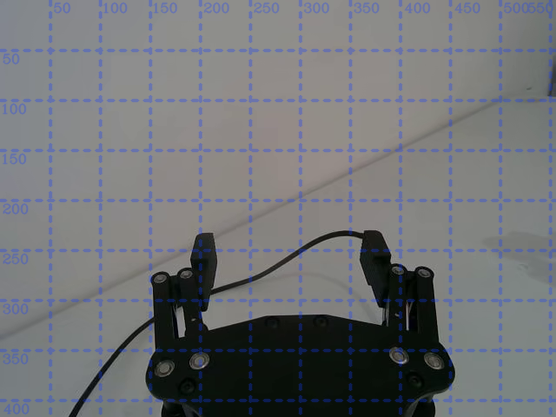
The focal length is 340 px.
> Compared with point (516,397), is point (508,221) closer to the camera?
No
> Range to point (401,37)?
53.2cm
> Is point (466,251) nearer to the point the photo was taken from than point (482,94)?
Yes
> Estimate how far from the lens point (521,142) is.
57.1cm
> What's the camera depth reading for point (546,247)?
34.9cm
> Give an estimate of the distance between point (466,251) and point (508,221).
8.2cm
